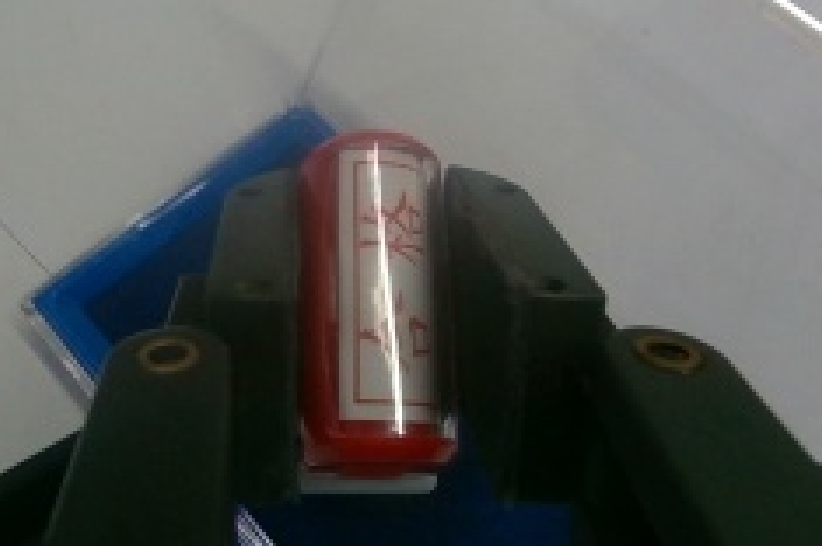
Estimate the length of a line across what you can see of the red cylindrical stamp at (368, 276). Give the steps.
Physical span ≈ 4.1 cm
Opposite edges: (359, 134), (381, 476)
Apparent span = √((381 - 359)² + (476 - 134)²) = 343 px
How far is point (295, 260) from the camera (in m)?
0.083
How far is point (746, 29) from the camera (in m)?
0.242
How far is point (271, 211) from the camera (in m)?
0.094
